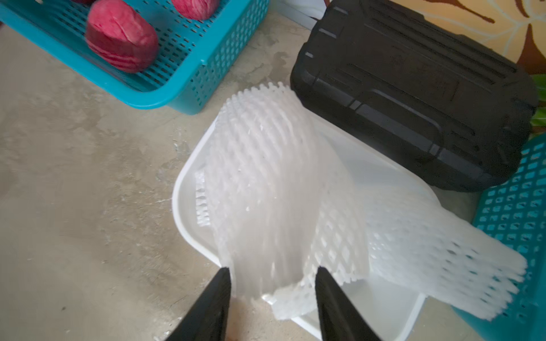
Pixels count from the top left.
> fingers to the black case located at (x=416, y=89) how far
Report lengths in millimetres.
223 mm
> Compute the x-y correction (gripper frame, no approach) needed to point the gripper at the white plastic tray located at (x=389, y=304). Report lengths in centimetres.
right: 11.1 cm / down: 10.1 cm
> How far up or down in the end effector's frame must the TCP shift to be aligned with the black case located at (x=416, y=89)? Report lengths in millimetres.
up: 69 mm
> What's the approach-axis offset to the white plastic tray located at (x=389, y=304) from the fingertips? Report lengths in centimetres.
4.8 cm
